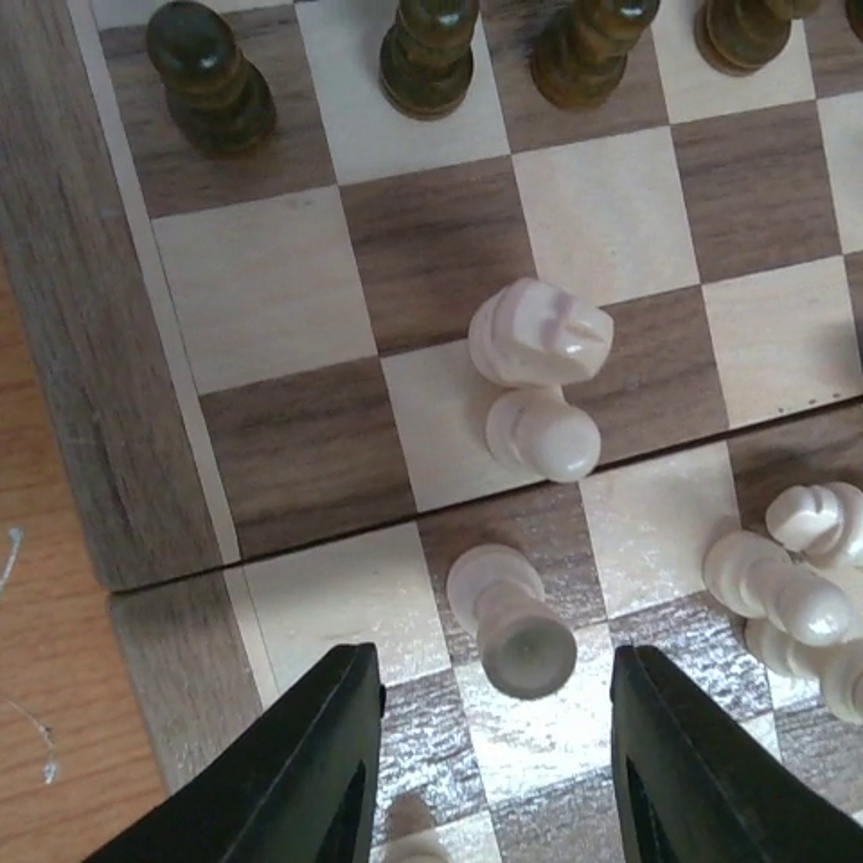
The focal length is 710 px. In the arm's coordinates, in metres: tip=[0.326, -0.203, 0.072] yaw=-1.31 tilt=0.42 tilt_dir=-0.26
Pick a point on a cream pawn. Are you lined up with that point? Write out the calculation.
Cream pawn: at (509, 621)
Spot straight below the gripper: (494, 680)
Error right in the image ≈ 0.002 m
Error up in the image ≈ 0.008 m
Image right, in the arm's axes = (cos(yaw), sin(yaw)) = (cos(-1.31), sin(-1.31)) = (0.258, -0.966)
Image up, in the arm's axes = (-sin(yaw), cos(yaw)) = (0.966, 0.258)
Move = error right × image right + error up × image up = 0.002 × (0.258, -0.966) + 0.008 × (0.966, 0.258) = (0.008, 0.000) m
New position = tip + move = (0.326, -0.203) + (0.008, 0.000) = (0.334, -0.203) m
Distance to move = √(0.008² + 0.000²) = 0.008 m
Lined up (within 0.02 m)? 0.008 < 0.02, so yes
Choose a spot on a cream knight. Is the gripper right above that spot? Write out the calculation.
Cream knight: at (538, 333)
Spot straight below the gripper: (494, 680)
Error right in the image ≈ 0.004 m
Error up in the image ≈ 0.047 m
Image right, in the arm's axes = (cos(yaw), sin(yaw)) = (cos(-1.31), sin(-1.31)) = (0.258, -0.966)
Image up, in the arm's axes = (-sin(yaw), cos(yaw)) = (0.966, 0.258)
Move = error right × image right + error up × image up = 0.004 × (0.258, -0.966) + 0.047 × (0.966, 0.258) = (0.046, 0.008) m
New position = tip + move = (0.326, -0.203) + (0.046, 0.008) = (0.372, -0.195) m
Distance to move = √(0.046² + 0.008²) = 0.047 m
Lined up (within 0.02 m)? 0.047 ≥ 0.02, so no
